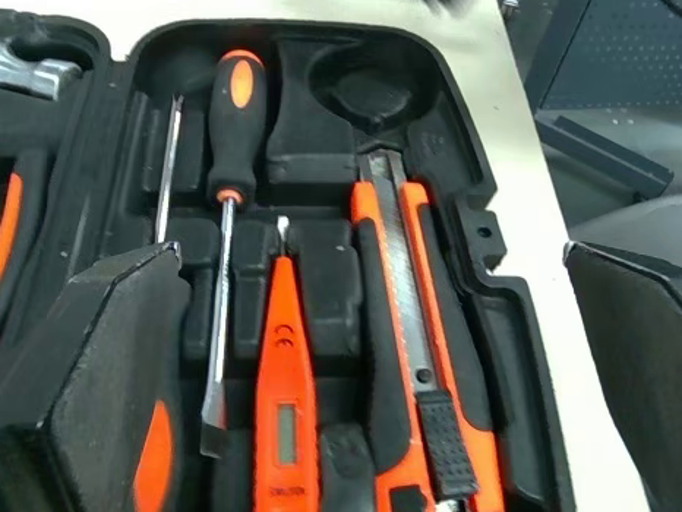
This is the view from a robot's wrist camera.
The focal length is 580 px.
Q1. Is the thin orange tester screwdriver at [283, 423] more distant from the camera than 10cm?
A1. yes

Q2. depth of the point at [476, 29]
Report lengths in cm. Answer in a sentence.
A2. The distance between the lens and the point at [476, 29] is 32.0cm.

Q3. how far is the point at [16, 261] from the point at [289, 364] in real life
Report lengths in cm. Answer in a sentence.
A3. Measured in 3D, the distance from the point at [289, 364] to the point at [16, 261] is 9.2cm.

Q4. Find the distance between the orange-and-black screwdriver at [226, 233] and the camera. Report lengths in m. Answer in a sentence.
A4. The orange-and-black screwdriver at [226, 233] appears at a camera distance of 0.202m.

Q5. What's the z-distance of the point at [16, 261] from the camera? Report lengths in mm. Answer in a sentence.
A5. In camera coordinates, the point at [16, 261] has a depth of 180mm.

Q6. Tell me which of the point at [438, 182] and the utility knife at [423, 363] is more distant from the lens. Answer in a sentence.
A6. Ranking the point at [438, 182] and the utility knife at [423, 363] by depth, the farther comes out as the point at [438, 182].

